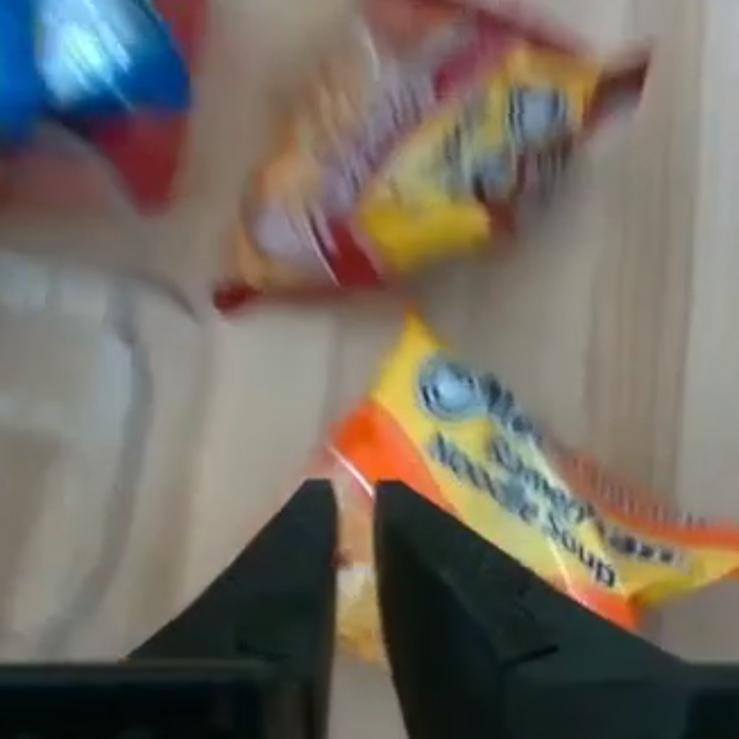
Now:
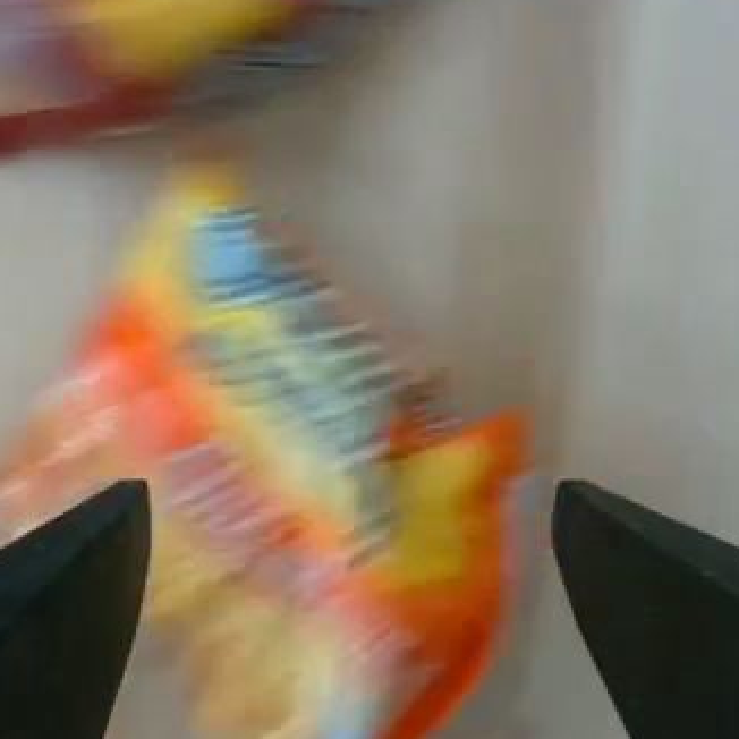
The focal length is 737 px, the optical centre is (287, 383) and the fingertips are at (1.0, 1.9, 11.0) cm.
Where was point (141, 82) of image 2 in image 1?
[397, 273]
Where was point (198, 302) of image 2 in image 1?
[431, 422]
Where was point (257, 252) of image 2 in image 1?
[471, 388]
